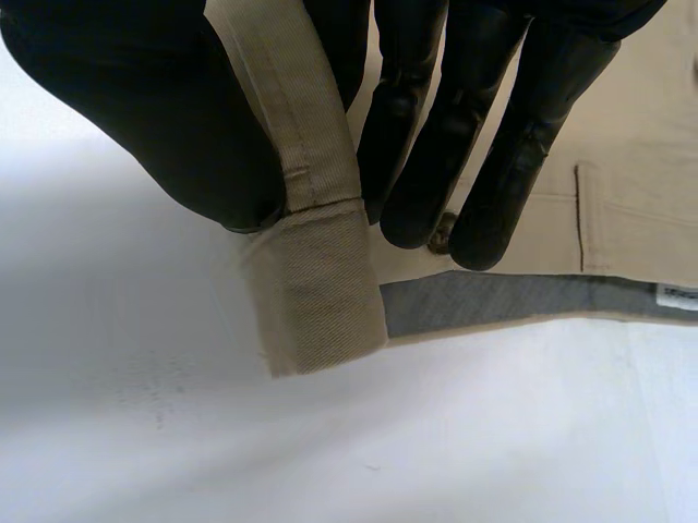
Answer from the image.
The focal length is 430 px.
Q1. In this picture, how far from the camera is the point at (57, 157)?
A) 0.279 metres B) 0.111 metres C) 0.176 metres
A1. C)

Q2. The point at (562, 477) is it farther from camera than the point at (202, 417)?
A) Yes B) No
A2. A)

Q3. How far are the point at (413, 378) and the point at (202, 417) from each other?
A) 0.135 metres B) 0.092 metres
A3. B)

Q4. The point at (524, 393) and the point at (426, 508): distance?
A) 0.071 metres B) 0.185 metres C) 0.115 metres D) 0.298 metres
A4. A)

